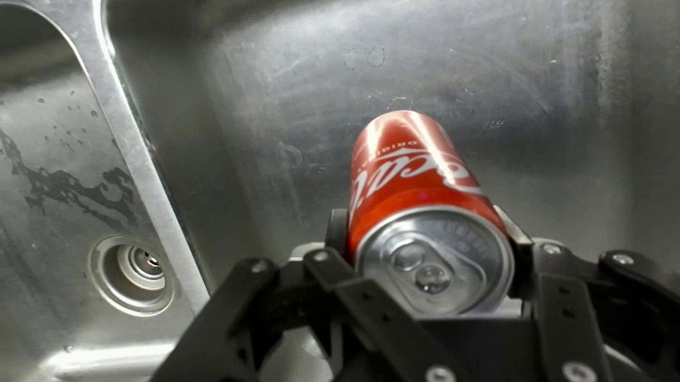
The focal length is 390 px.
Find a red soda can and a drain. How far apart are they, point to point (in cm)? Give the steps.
Red soda can: pixel (428, 245), depth ≈ 13.0 cm
Drain: pixel (133, 281), depth ≈ 49.9 cm
Gap in the image plane ≈ 31.2 cm
Depth gap = 49.9 − 13.0 = 36.9 cm
Total distance = √(gap in the image plane² + depth gap²) = √(31.2² + 36.9²) = 48.3 cm
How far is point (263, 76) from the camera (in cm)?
36.5
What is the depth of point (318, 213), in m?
0.407
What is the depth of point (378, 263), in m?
0.133
